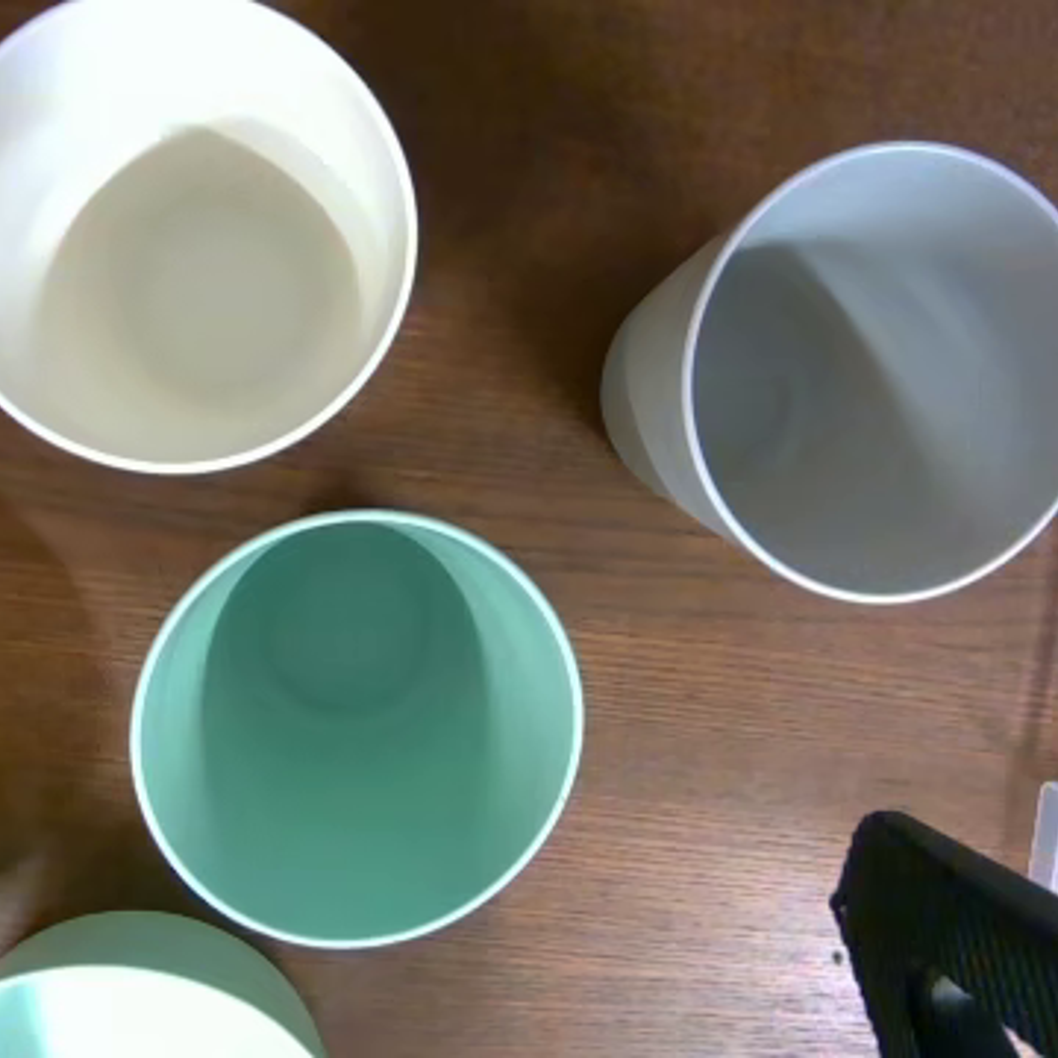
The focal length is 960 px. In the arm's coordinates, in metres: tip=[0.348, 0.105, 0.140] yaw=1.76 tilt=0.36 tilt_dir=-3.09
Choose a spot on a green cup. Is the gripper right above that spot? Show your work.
Green cup: pixel (357, 709)
Spot straight below the gripper: (361, 609)
Offset right in the picture ≈ -0.001 m
Offset up in the picture ≈ -0.026 m
Picture right, in the arm's axes = (cos(yaw), sin(yaw)) = (cos(1.76), sin(1.76)) = (-0.188, 0.982)
Picture up, in the arm's axes = (-sin(yaw), cos(yaw)) = (-0.982, -0.188)
Move = offset right × picture right + offset up × picture up = -0.001 × (-0.188, 0.982) + (-0.026) × (-0.982, -0.188) = (0.026, 0.004) m
New position = tip + move = (0.348, 0.105) + (0.026, 0.004) = (0.374, 0.109) m
Length of the move = √(0.026² + 0.004²) = 0.026 m
Lined up (within 0.02 m)? 0.026 ≥ 0.02, so no
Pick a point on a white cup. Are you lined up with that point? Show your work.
White cup: pixel (168, 230)
Spot straight below the gripper: (361, 609)
Offset right in the picture ≈ -0.046 m
Offset up in the picture ≈ 0.092 m
Picture right, in the arm's axes = (cos(yaw), sin(yaw)) = (cos(1.76), sin(1.76)) = (-0.188, 0.982)
Picture up, in the arm's axes = (-sin(yaw), cos(yaw)) = (-0.982, -0.188)
Move = offset right × picture right + offset up × picture up = -0.046 × (-0.188, 0.982) + 0.092 × (-0.982, -0.188) = (-0.082, -0.062) m
New position = tip + move = (0.348, 0.105) + (-0.082, -0.062) = (0.266, 0.043) m
Length of the move = √((-0.082)² + (-0.062)²) = 0.103 m
Lined up (within 0.02 m)? 0.103 ≥ 0.02, so no
